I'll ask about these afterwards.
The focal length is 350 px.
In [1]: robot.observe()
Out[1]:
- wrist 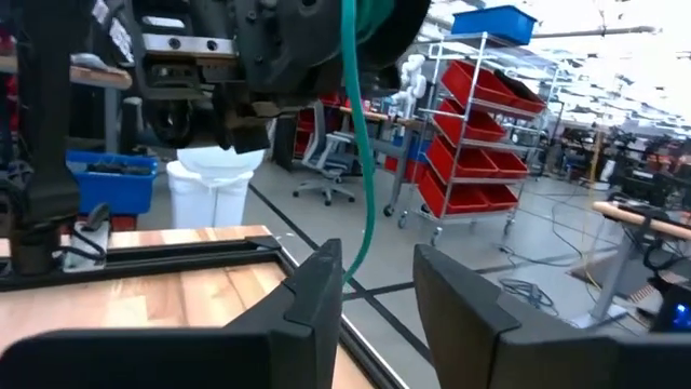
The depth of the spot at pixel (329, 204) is 364 cm.
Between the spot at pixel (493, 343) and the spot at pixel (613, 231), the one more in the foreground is the spot at pixel (493, 343).
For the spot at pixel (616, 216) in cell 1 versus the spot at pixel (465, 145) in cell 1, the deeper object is the spot at pixel (465, 145) in cell 1.
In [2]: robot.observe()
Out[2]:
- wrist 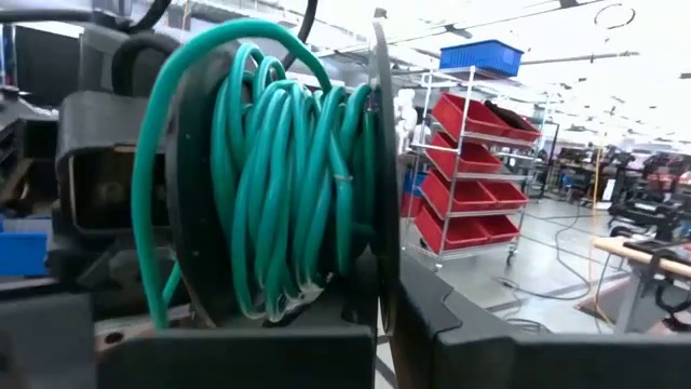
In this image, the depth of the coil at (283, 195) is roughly 9 cm.
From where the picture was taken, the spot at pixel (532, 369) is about 4 cm away.
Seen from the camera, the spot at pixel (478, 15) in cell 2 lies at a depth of 389 cm.
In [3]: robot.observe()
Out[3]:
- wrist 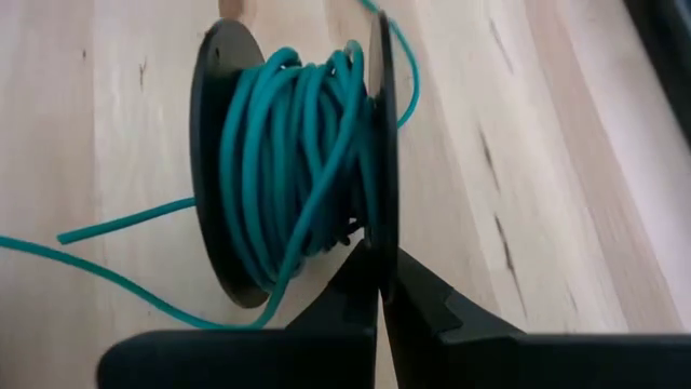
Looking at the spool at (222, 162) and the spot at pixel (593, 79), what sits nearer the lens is the spool at (222, 162).
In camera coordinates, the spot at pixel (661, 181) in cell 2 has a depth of 469 cm.
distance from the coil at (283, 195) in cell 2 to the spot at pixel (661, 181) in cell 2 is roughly 628 cm
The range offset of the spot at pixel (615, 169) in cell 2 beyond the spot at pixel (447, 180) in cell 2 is 219 cm.
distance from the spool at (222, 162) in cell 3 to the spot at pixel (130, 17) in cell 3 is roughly 10 cm
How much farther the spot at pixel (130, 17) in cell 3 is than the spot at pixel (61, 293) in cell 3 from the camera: 3 cm.
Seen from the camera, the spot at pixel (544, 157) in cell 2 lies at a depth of 550 cm.
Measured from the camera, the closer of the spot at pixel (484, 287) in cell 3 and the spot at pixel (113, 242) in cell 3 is the spot at pixel (113, 242) in cell 3.
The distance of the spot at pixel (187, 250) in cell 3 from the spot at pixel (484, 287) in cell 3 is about 11 cm.
